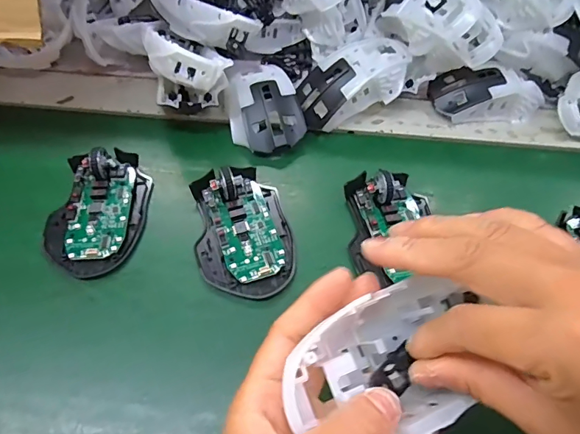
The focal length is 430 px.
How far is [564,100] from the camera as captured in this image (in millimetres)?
397

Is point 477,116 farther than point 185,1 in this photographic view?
Yes

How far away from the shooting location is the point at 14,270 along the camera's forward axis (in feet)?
1.031

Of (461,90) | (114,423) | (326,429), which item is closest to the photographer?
(326,429)

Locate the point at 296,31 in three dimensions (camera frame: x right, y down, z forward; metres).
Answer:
(0.007, -0.192, 0.446)

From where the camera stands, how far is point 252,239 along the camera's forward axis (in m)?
0.325

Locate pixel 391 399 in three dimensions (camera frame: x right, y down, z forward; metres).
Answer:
(0.041, 0.073, 0.173)

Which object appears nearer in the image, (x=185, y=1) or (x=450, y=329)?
(x=450, y=329)

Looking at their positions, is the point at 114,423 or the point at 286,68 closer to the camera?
the point at 114,423

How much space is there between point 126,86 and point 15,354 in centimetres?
26.9

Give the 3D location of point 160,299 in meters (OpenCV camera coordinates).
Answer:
(-0.092, 0.059, 0.304)

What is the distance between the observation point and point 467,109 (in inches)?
16.09

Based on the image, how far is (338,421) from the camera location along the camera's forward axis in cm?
15.8

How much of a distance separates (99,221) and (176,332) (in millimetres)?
111

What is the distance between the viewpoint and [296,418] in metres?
0.167

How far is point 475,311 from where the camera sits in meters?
0.166

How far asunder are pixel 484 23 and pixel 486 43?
17 millimetres

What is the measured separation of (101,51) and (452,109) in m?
0.345

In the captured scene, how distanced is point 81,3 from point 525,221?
415mm

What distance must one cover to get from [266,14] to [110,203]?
0.233 metres

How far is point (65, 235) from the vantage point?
323mm

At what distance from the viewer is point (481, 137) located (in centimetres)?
41.1

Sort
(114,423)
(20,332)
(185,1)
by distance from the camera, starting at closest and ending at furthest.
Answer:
(114,423) < (20,332) < (185,1)
